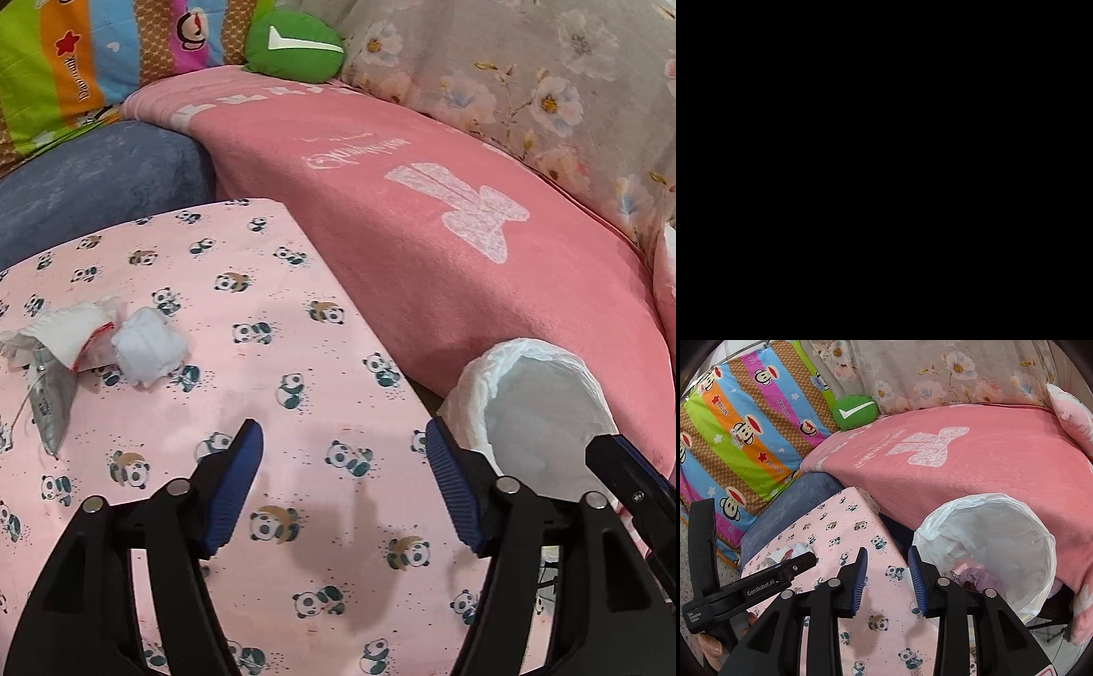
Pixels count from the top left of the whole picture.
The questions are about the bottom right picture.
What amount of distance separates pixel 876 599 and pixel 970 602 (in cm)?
20.0

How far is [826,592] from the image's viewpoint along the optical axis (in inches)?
2.80

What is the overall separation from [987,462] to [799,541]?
550 mm

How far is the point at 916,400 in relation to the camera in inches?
31.92

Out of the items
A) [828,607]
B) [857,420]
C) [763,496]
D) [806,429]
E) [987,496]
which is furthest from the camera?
[857,420]

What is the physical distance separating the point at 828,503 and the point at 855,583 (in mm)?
475

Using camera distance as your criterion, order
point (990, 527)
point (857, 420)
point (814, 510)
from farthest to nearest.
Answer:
point (857, 420)
point (814, 510)
point (990, 527)

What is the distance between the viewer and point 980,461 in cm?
30.9

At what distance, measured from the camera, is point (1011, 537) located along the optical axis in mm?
256

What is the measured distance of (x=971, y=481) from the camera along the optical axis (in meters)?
0.283

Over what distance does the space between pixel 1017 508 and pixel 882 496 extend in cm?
40.4

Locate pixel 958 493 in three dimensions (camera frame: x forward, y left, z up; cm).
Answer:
(31.2, -14.9, 4.3)

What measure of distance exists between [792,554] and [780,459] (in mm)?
814

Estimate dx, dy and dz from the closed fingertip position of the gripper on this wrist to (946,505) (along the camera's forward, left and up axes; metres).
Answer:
(0.145, -0.105, 0.051)

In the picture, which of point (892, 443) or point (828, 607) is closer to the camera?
point (828, 607)

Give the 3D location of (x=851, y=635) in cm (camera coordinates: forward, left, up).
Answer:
(19.9, 5.8, -19.5)

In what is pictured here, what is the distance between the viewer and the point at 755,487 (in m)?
0.737

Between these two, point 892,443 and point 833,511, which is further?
point 892,443

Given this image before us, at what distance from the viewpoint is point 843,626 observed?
0.704 feet

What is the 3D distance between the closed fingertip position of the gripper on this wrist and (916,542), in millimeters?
131

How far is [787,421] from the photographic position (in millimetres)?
763

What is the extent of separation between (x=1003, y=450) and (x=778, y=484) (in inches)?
45.89

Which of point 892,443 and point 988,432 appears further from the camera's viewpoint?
point 892,443

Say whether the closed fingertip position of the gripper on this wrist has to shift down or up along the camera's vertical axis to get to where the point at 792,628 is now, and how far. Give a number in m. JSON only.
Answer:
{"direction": "down", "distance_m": 0.017}

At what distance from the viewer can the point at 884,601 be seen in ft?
0.747

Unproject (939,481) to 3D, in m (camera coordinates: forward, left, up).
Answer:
(0.331, -0.113, 0.071)

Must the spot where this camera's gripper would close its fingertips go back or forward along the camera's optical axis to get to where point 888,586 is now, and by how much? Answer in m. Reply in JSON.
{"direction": "forward", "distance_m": 0.114}
